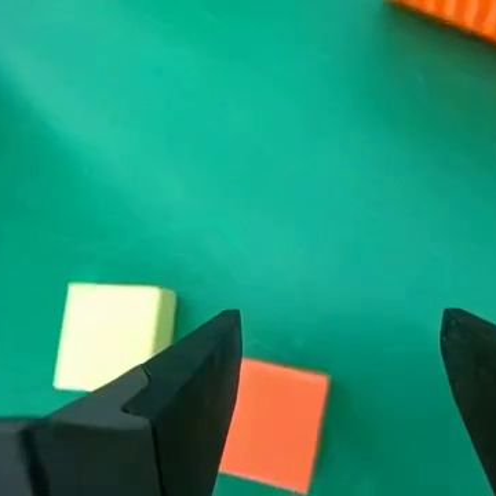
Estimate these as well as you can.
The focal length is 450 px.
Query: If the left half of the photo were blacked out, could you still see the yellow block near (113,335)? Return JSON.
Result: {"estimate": "no"}
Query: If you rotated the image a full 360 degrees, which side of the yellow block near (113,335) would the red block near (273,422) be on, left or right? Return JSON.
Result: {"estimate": "right"}
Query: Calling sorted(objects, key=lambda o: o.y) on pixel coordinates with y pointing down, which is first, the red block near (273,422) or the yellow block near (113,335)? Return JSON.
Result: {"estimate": "the yellow block"}
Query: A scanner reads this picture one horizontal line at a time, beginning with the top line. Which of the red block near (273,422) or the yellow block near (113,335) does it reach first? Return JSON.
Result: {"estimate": "the yellow block"}
